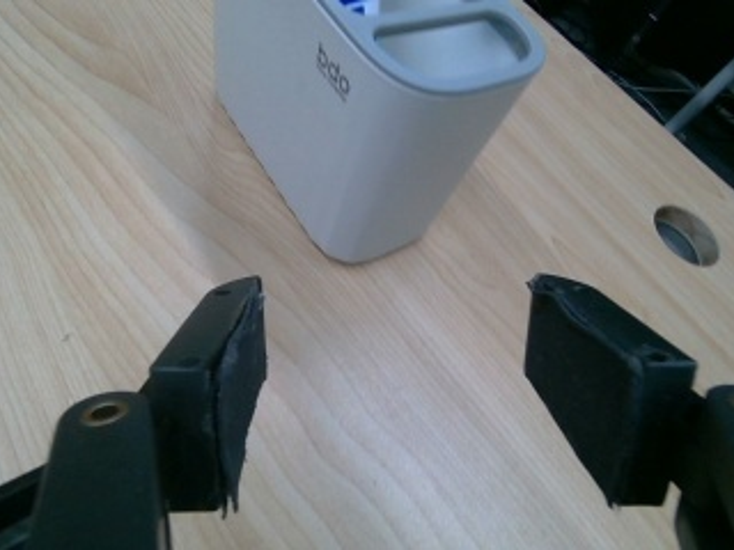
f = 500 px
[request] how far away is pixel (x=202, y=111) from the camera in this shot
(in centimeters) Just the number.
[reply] 27
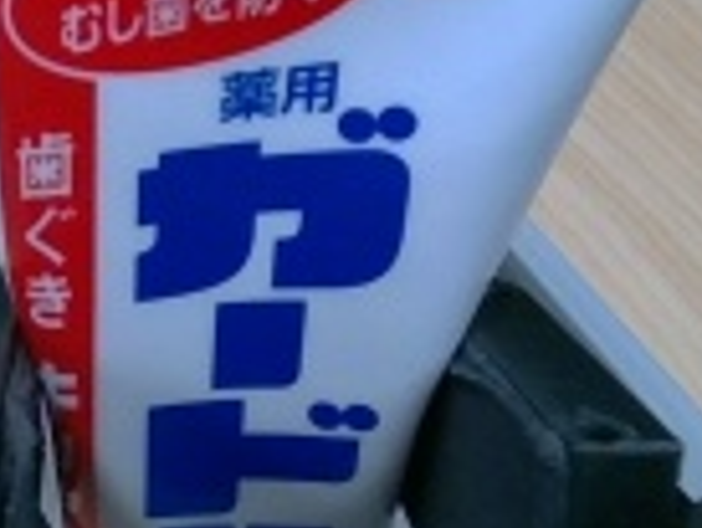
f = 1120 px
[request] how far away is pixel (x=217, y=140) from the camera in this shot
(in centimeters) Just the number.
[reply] 7
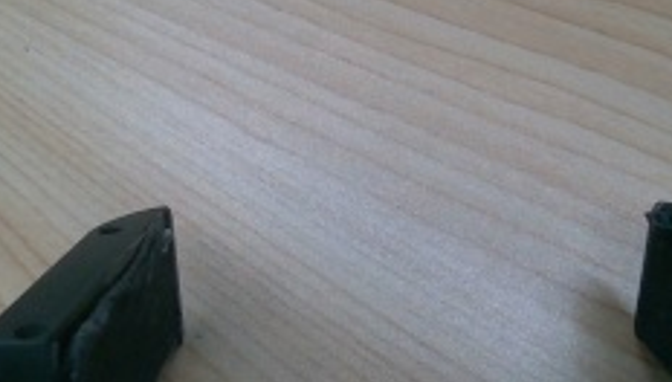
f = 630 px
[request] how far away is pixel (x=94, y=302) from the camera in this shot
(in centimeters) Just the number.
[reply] 7
